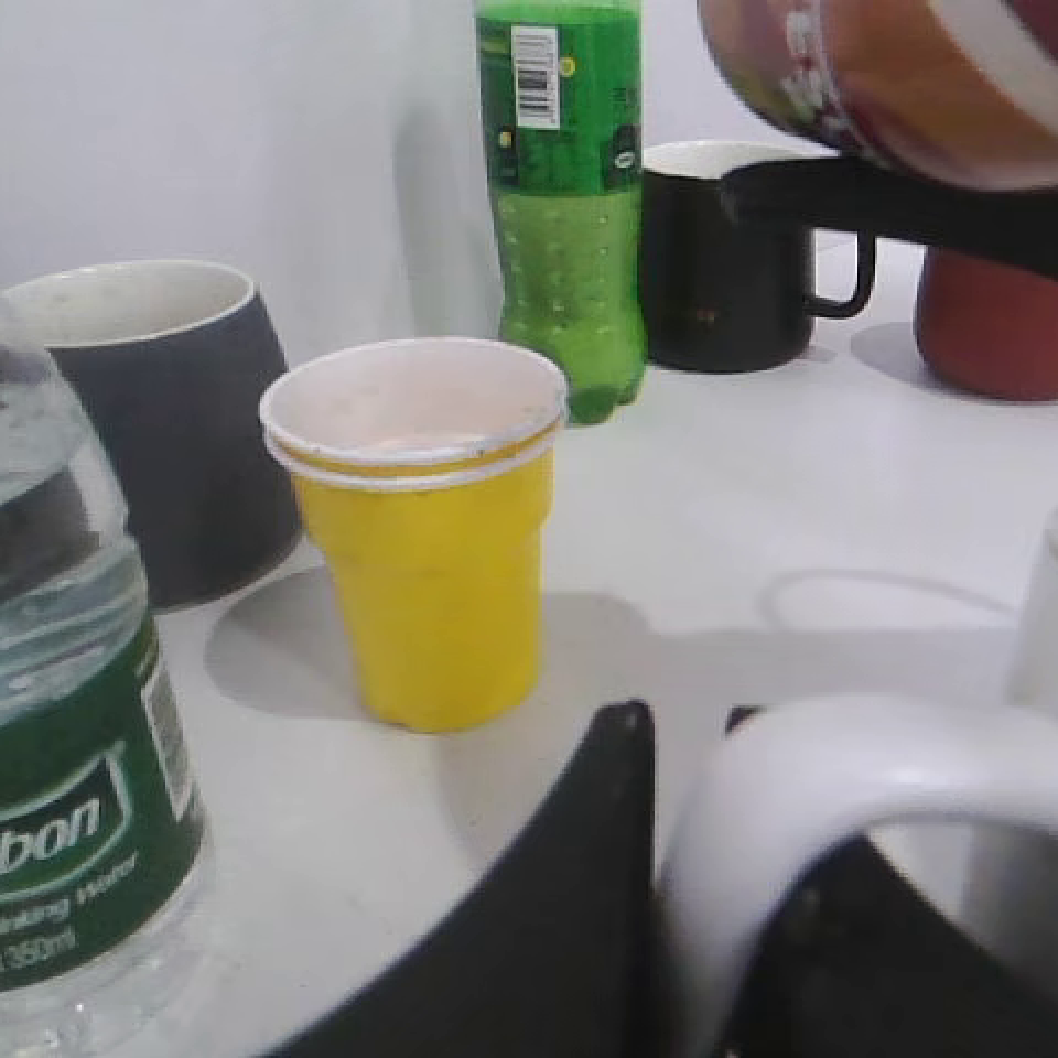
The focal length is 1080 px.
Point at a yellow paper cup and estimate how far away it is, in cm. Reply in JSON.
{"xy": [424, 532], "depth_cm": 24.1}
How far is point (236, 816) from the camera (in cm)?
25.0
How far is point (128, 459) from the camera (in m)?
0.29
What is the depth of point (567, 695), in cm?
28.8
